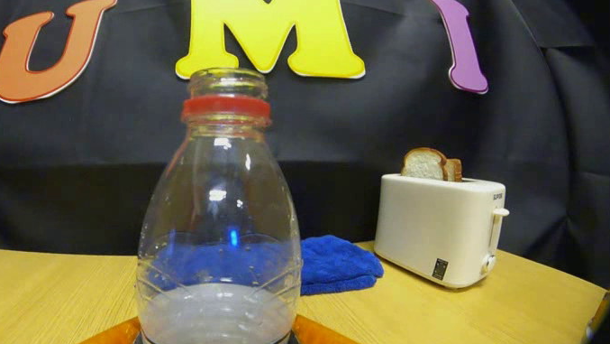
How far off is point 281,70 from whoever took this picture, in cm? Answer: 45.5 centimetres
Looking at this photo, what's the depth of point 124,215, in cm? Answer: 37.7 centimetres
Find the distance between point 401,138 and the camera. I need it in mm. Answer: 514 millimetres
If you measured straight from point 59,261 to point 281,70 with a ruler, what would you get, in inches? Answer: 20.3 inches
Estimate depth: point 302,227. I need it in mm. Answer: 477 millimetres
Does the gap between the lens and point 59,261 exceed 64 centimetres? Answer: no
